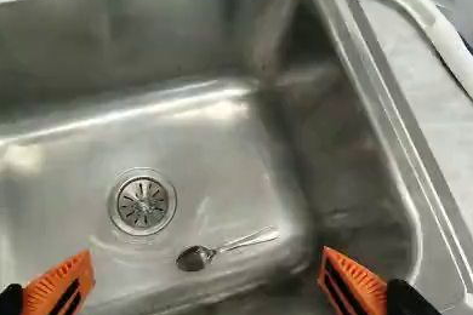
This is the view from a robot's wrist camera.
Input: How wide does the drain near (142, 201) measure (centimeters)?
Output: Something like 10.3 cm.
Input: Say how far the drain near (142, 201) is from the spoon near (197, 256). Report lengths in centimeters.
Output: 12.4 cm
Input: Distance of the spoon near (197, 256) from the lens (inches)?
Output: Somewhere near 17.9 in.
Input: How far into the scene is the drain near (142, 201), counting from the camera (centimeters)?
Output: Roughly 47.1 cm from the viewpoint.
